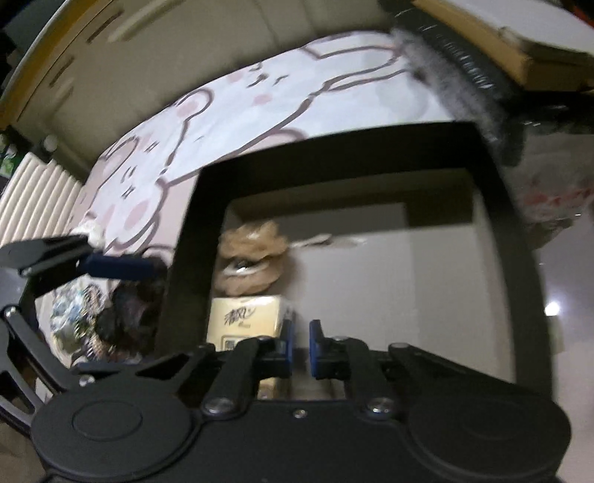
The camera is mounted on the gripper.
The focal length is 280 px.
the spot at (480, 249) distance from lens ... 16.3 cm
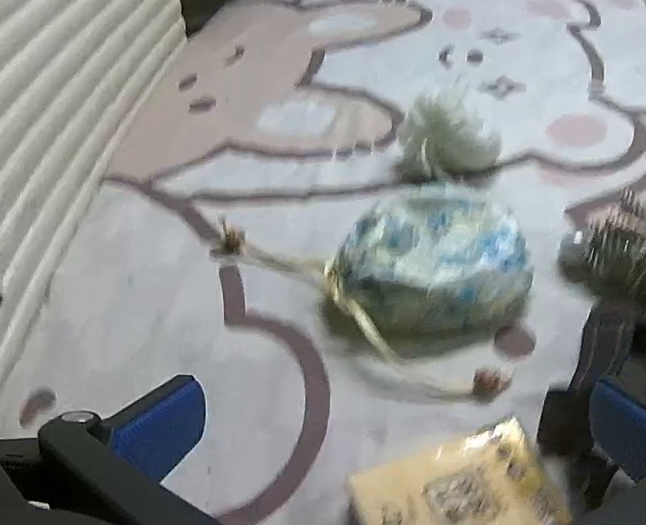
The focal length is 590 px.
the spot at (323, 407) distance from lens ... 27.0 cm
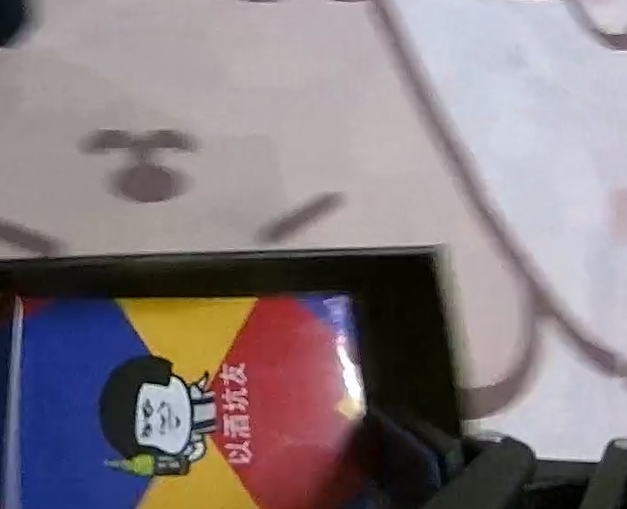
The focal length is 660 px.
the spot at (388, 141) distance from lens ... 26.7 cm
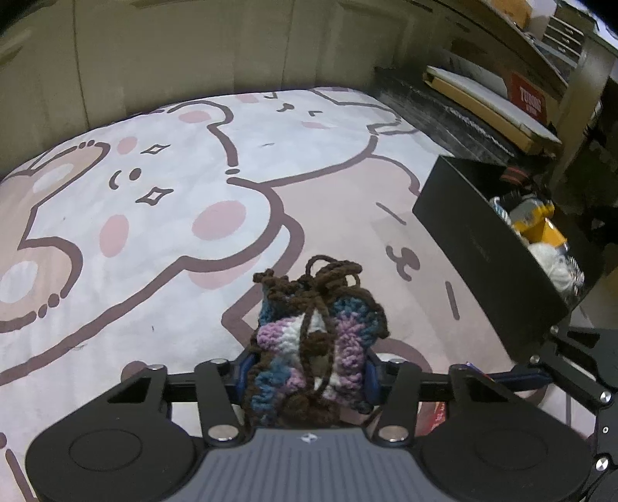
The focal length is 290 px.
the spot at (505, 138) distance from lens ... 33.0 cm
